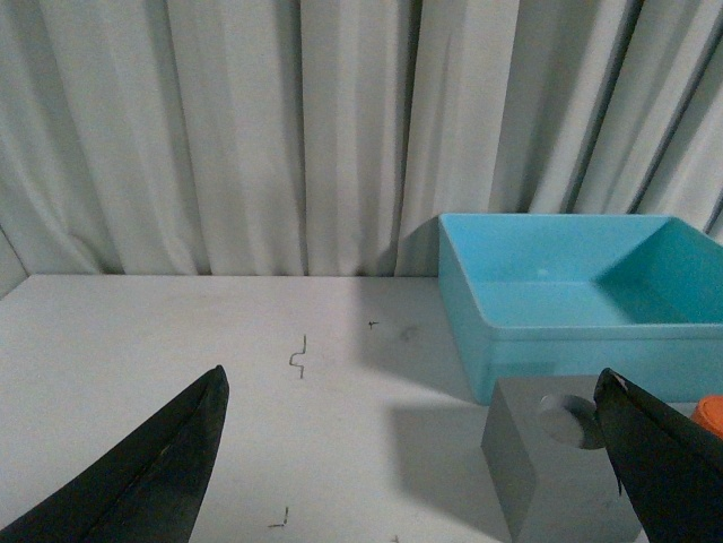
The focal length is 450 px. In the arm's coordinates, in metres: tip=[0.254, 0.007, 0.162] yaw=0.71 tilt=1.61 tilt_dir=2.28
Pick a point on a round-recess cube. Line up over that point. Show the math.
Round-recess cube: at (548, 475)
Going straight down, the gripper lands: below the image
Error right in the image ≈ 0.115 m
Error up in the image ≈ 0.112 m
Image right, in the arm's axes = (cos(yaw), sin(yaw)) = (cos(0.71), sin(0.71)) = (0.758, 0.652)
Image up, in the arm's axes = (-sin(yaw), cos(yaw)) = (-0.652, 0.758)
Move = error right * image right + error up * image up = 0.115 * (0.758, 0.652) + 0.112 * (-0.652, 0.758) = (0.014, 0.160) m
Target = tip + move = (0.254, 0.007) + (0.014, 0.160) = (0.268, 0.167) m
Distance to move = sqrt(0.014^2 + 0.160^2) = 0.161 m
Lined up before the move (within 0.02 m)? 0.161 >= 0.02, so no
